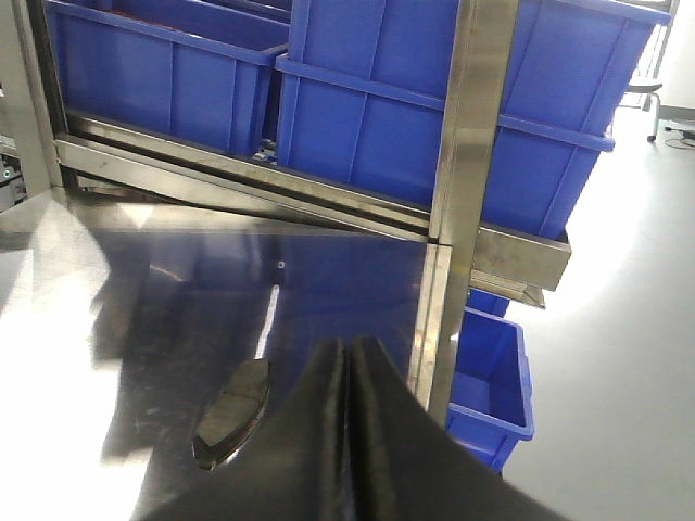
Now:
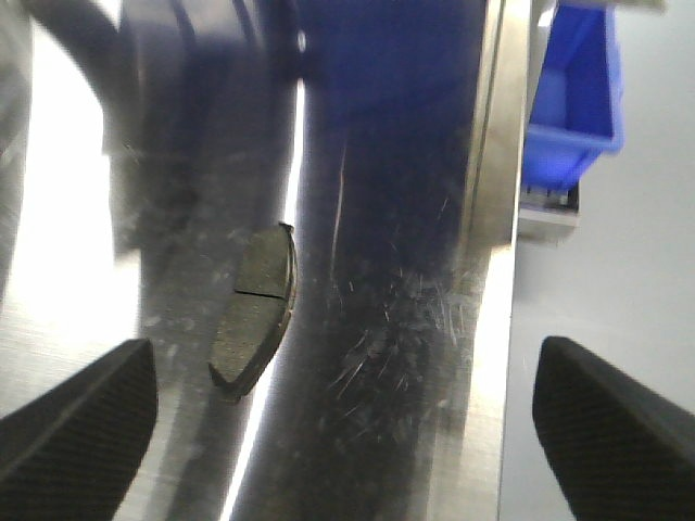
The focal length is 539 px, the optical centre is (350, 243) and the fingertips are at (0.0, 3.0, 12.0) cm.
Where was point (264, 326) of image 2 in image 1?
[243, 415]
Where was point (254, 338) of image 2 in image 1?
[234, 421]
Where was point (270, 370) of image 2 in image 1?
[241, 451]
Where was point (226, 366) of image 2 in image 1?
[209, 436]
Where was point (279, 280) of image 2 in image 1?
[260, 389]
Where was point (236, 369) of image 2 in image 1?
[216, 439]
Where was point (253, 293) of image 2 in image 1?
[238, 395]
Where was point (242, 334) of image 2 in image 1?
[226, 418]
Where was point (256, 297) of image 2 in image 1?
[240, 398]
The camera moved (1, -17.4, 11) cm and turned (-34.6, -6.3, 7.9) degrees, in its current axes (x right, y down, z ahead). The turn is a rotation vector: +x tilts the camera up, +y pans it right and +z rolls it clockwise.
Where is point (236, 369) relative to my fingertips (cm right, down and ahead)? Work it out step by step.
Match in image 1: (216, 439)
Lens distortion: small
Without the rotation = (216, 439) rotated by (34.6, 6.3, -7.9) degrees = (287, 114)
Shift in y = 114 - 369 = -255 px
Pixels from centre = 114 - 243 = -129 px
Depth = (focal length · move down - pixels from centre · move ahead) / shift = (539 · (-17.4) - (-129) · 11) / (-255) = (-9378.6 - (-1419)) / (-255) = -7959.6 / (-255) = 31.2 cm
Right of the camera = (x - centre x) · depth / focal length = (236 - 350) · 31.2 / 539 = -6.6 cm
Down from the camera = (y - centre y) · depth / focal length = (369 - 243) · 31.2 / 539 = 7.3 cm
Offset = (right, down, depth) - fingertips = (-6.6, 7.3, 31.2) - (0.0, 3.0, 12.0) = (-6.6, 4.3, 19.2) cm
Would closing now pinch that exact spot? no
